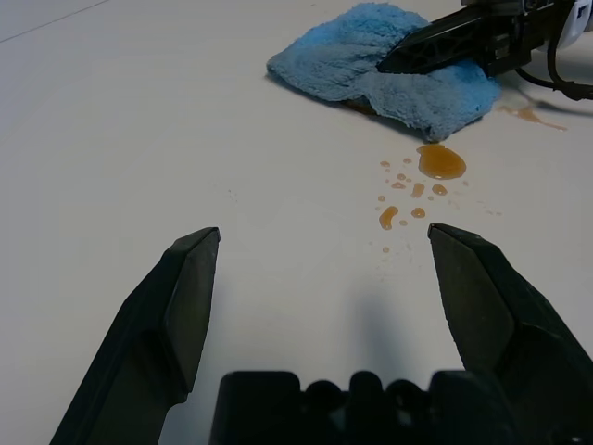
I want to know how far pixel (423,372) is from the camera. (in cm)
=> That's 15.7 centimeters.
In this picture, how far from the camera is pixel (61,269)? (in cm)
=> Maybe 18.3 centimeters.
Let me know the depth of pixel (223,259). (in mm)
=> That's 192 millimeters.
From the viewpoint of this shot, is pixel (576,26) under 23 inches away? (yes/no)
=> yes
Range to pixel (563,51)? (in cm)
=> Looks like 35.4 centimeters.
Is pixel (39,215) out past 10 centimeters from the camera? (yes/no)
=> yes
